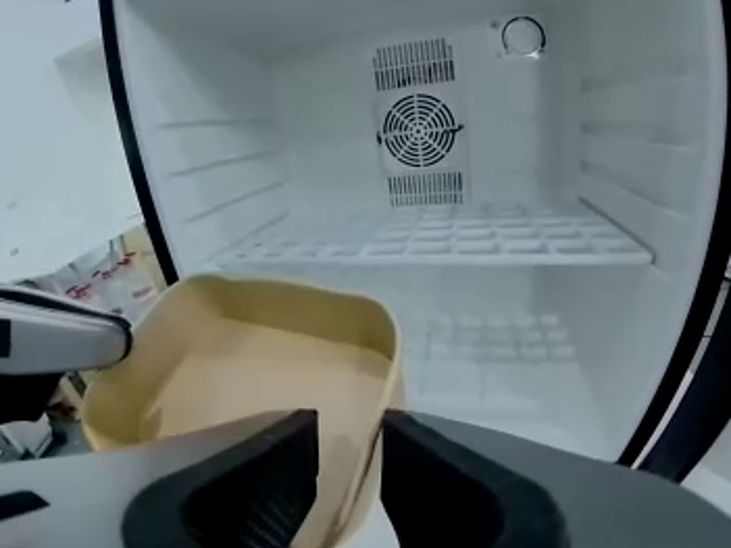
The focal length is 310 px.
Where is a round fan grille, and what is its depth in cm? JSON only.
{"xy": [413, 128], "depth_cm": 33.1}
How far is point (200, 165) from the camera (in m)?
0.266
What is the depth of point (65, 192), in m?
2.240
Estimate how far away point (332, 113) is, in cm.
36.3
